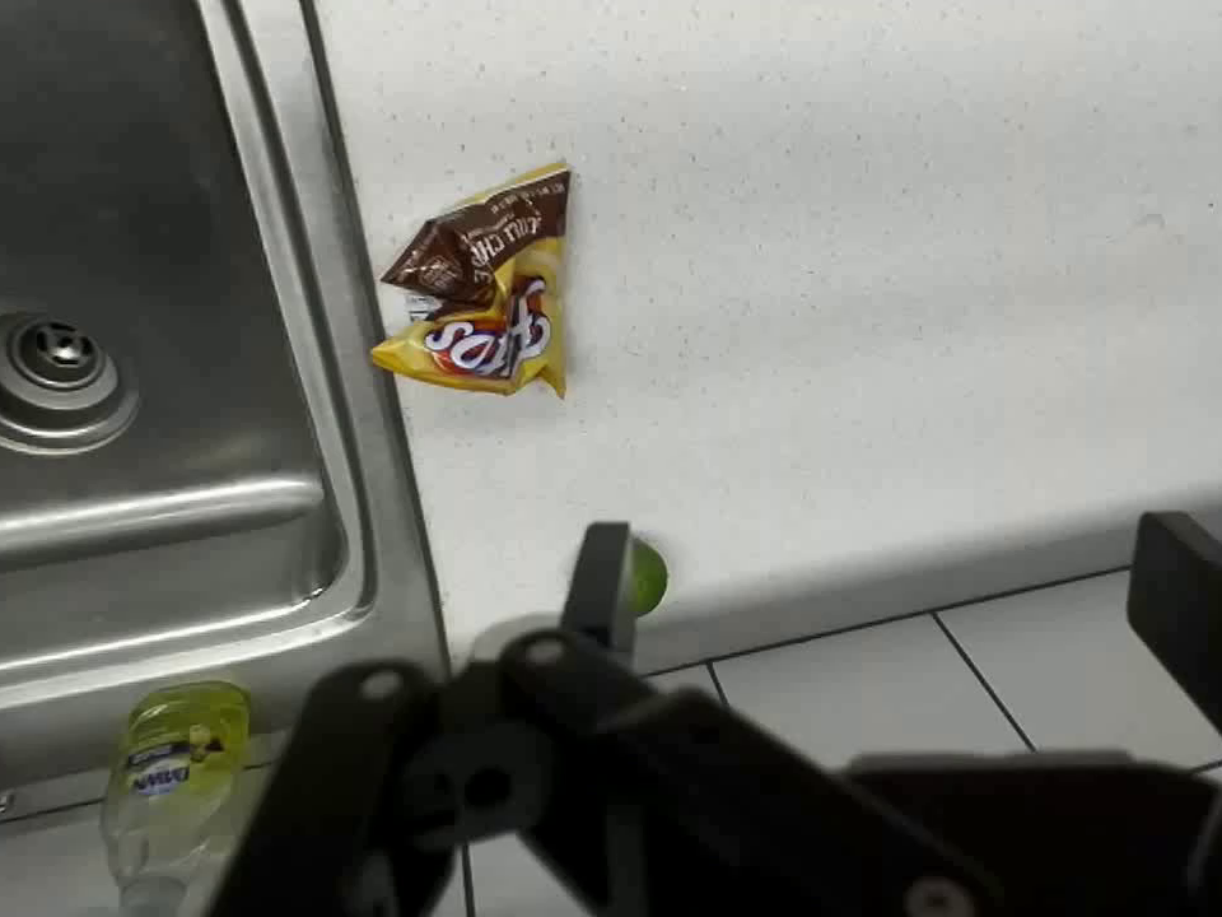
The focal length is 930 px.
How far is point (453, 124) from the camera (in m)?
0.485
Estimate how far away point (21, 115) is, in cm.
53.5
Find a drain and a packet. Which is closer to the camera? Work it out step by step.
Drain: at (40, 390), depth ≈ 64.5 cm
Packet: at (480, 263), depth ≈ 48.9 cm
Comparison: 48.9 < 64.5
Closer: packet
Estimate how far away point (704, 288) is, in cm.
57.8
